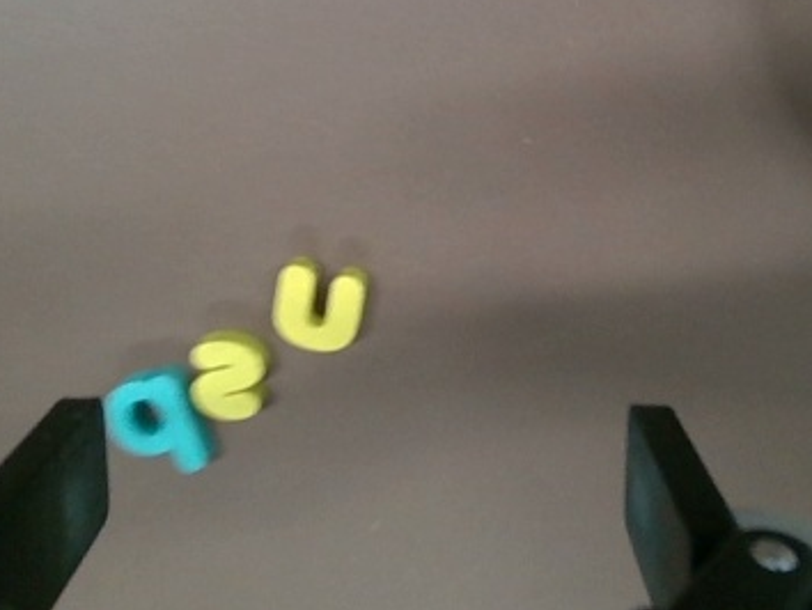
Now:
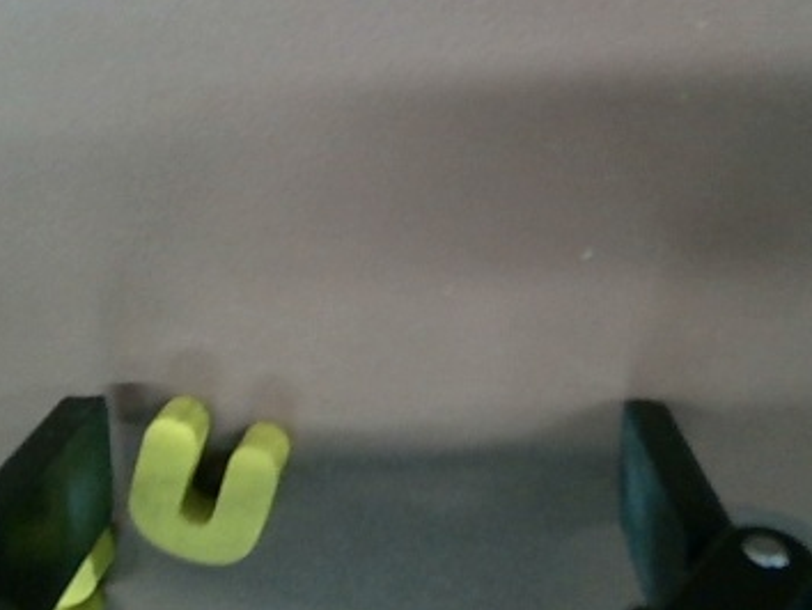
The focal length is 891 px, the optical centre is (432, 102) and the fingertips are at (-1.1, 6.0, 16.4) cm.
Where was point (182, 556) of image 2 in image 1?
[310, 347]
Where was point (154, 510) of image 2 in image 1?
[291, 320]
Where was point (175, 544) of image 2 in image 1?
[306, 340]
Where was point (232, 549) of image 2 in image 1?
[340, 338]
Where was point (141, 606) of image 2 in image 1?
[287, 390]
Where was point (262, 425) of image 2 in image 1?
[349, 267]
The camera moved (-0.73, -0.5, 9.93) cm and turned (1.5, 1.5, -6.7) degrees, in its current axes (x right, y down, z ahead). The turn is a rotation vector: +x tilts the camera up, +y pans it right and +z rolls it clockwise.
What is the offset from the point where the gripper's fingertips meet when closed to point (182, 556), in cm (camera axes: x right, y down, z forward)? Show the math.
In image 1: (310, 347)
Lens distortion: small
With the camera's turn undone = (310, 347) rotated by (-1.5, -1.5, 6.7) degrees = (256, 356)
Parallax in y = 356 - 556 = -200 px
Pixels from centre = 356 - 102 = 254 px
Depth = (focal length * move down - pixels from centre * move ahead) / parallax = (891 * (-0.5) - 254 * 9.93) / (-200) = (-445.5 - 2522.22) / (-200) = -2967.72 / (-200) = 14.8 cm
Right of the camera = (x - centre x) * depth / focal length = (182 - 432) * 14.8 / 891 = -4.2 cm
Down from the camera = (y - centre y) * depth / focal length = (556 - 102) * 14.8 / 891 = 7.5 cm
Offset = (right, down, depth) - fingertips = (-4.2, 7.5, 14.8) - (-1.1, 6.0, 16.4) = (-3.1, 1.5, -1.6) cm
Between the fingers? maybe
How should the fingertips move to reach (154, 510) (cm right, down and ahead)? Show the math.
In image 1: (291, 320)
Lens distortion: small
With the camera's turn undone = (291, 320) rotated by (-1.5, -1.5, 6.7) degrees = (240, 326)
Parallax in y = 326 - 510 = -184 px
Pixels from centre = 326 - 102 = 224 px
Depth = (focal length * move down - pixels from centre * move ahead) / parallax = (891 * (-0.5) - 224 * 9.93) / (-184) = (-445.5 - 2224.32) / (-184) = -2669.82 / (-184) = 14.5 cm
Right of the camera = (x - centre x) * depth / focal length = (154 - 432) * 14.5 / 891 = -4.5 cm
Down from the camera = (y - centre y) * depth / focal length = (510 - 102) * 14.5 / 891 = 6.6 cm
Offset = (right, down, depth) - fingertips = (-4.5, 6.6, 14.5) - (-1.1, 6.0, 16.4) = (-3.4, 0.6, -1.9) cm
Between the fingers? maybe
